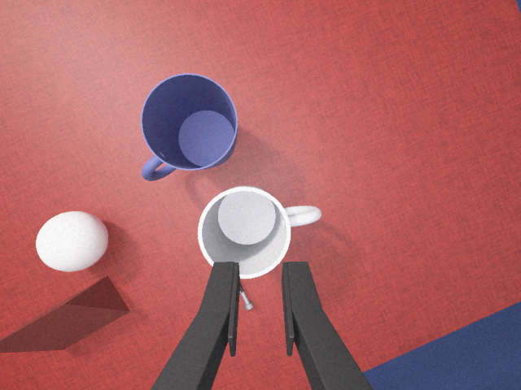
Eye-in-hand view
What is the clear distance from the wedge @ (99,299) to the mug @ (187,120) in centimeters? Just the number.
13.3
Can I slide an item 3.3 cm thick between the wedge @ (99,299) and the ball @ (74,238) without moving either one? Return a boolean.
false
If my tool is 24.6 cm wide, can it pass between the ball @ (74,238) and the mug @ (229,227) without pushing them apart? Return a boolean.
false
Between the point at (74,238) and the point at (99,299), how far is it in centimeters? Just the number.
7.6
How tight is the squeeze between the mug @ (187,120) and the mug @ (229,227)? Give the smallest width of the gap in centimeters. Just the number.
2.4
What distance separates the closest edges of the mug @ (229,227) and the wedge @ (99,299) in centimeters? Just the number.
14.2
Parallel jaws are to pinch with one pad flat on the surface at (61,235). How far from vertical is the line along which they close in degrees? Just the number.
25
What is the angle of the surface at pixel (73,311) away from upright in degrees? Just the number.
34
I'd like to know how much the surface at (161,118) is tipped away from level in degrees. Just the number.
86
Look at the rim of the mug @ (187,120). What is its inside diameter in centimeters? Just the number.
7.7
